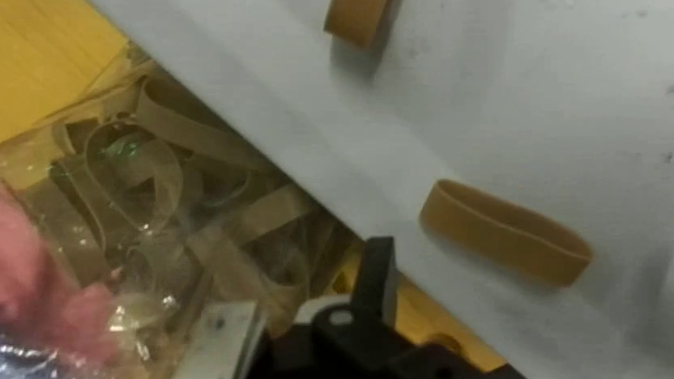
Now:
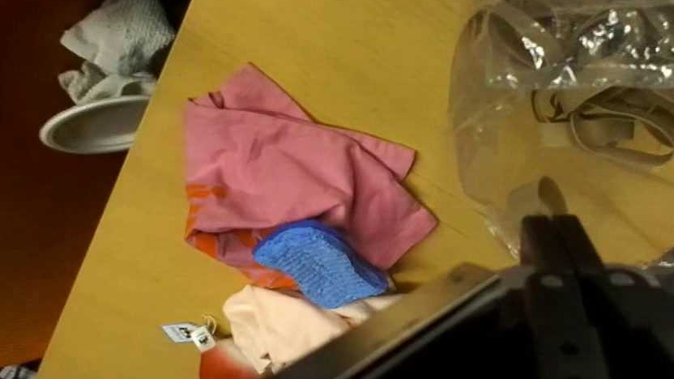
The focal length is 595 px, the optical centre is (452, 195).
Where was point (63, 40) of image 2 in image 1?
out of view
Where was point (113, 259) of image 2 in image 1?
out of view
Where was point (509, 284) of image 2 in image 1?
on the gripper
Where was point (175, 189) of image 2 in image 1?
out of view
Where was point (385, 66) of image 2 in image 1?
hidden
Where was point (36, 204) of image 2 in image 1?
out of view
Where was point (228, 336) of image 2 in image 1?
out of view
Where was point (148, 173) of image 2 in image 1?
out of view
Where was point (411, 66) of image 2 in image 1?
hidden
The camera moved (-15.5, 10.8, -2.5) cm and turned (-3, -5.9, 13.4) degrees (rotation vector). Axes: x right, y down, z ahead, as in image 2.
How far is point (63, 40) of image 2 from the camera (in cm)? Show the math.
Match in image 1: out of view, so can't triangulate
Estimated depth ≈ 66.8 cm
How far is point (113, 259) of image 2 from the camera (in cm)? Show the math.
Match in image 1: out of view, so can't triangulate
Estimated depth ≈ 63.1 cm
